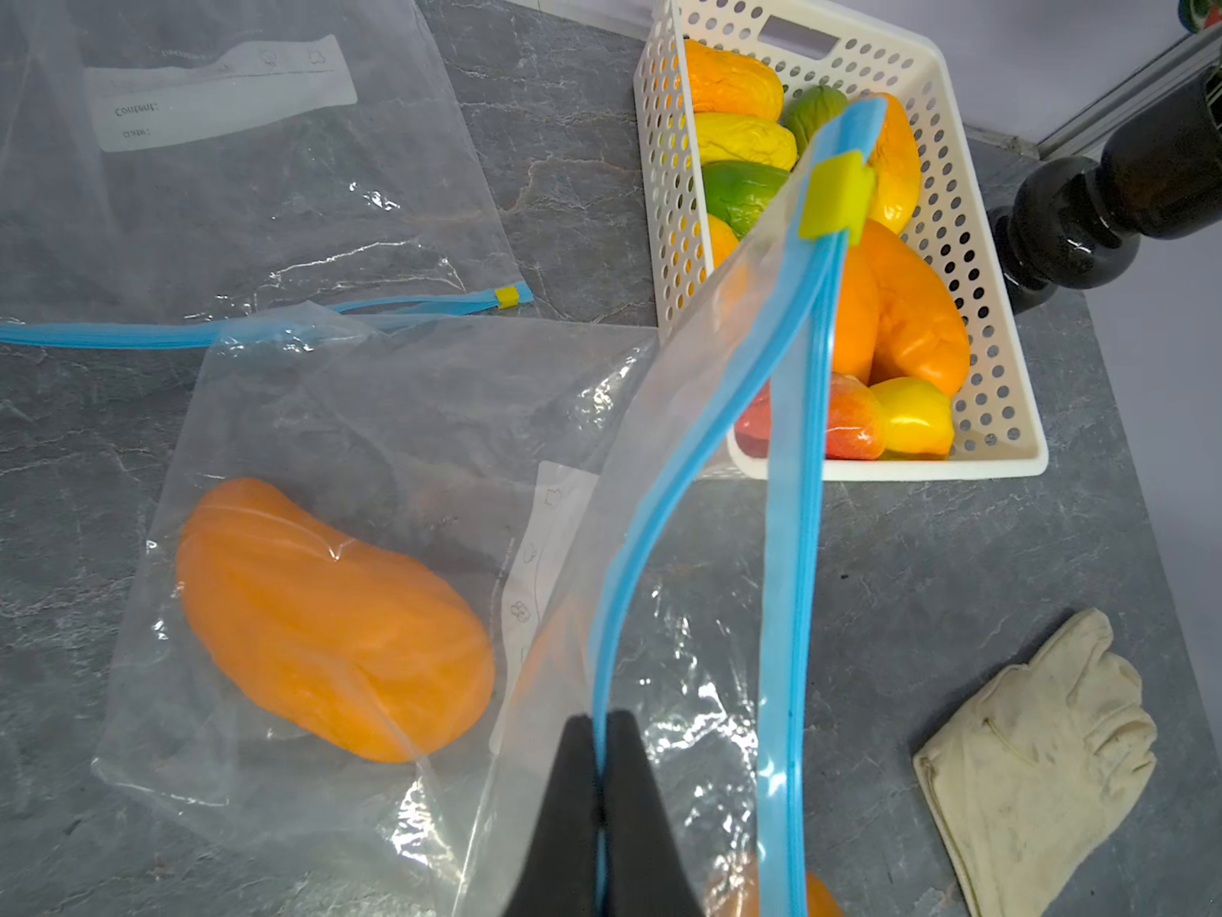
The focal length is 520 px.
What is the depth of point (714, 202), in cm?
35.9
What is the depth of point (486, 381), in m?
0.321
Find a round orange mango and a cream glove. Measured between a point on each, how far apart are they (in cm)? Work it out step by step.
Round orange mango: at (337, 632), depth ≈ 23.1 cm
Cream glove: at (1035, 769), depth ≈ 38.4 cm
Gap in the image plane ≈ 47.0 cm
Depth gap = 38.4 - 23.1 = 15.3 cm
Total distance = sqrt(gap in the image plane^2 + depth gap^2) = sqrt(47.0^2 + 15.3^2) = 49.4 cm
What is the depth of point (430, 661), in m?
0.240
